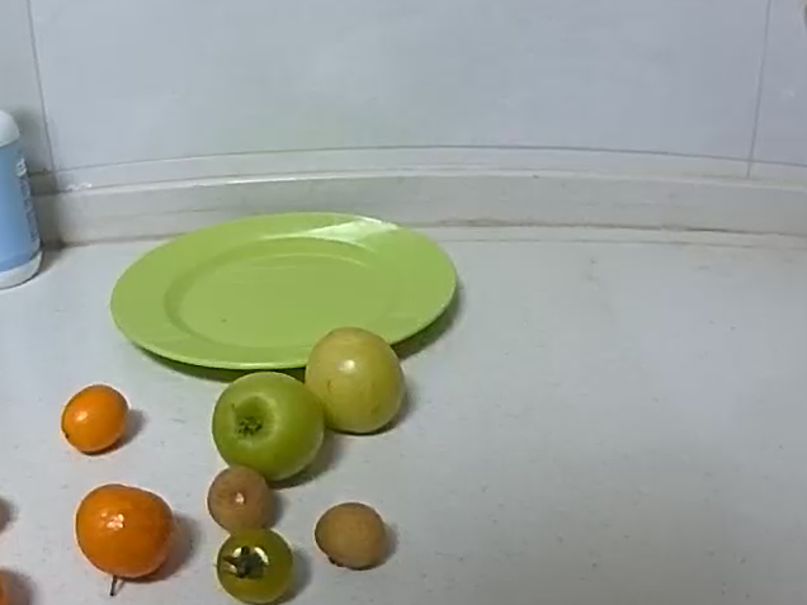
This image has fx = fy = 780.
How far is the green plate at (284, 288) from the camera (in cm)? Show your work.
Actual span ~ 22.4 cm
Edges: (110, 299), (458, 285)
Span in the image = sqrt((458 - 110)**2 + (299 - 285)**2) = 348 px
Depth = focal length * actual span / span in the image = 780 * 22.4 / 348 = 50.2 cm
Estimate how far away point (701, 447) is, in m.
0.376
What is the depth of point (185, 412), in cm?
41.6
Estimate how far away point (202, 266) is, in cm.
54.4
